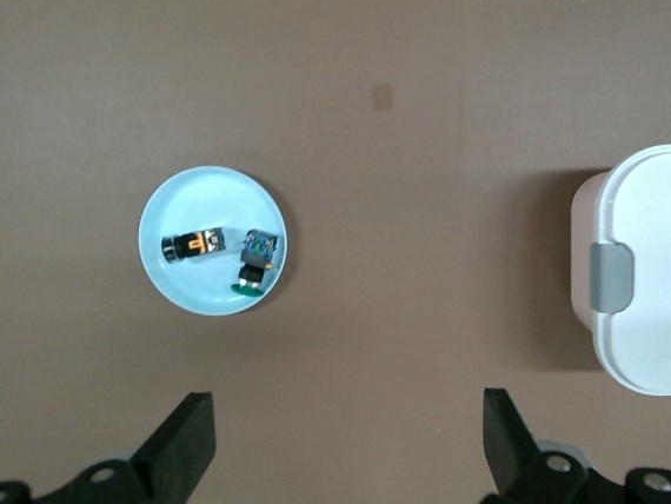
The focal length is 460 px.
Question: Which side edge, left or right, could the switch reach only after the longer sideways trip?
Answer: Right

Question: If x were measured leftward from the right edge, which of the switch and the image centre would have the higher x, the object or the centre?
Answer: The object

